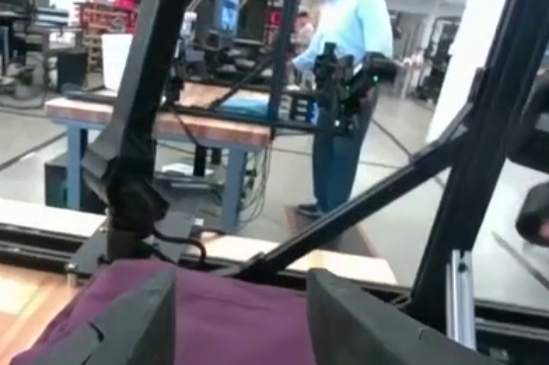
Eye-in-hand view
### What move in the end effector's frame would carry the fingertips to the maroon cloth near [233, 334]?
Right: 0.011 meters, then down: 0.183 meters, then forward: 0.243 meters.

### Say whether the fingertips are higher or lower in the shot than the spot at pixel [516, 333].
Higher.

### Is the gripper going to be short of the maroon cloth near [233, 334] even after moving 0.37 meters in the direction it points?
No.

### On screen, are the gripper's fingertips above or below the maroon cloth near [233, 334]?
Above.

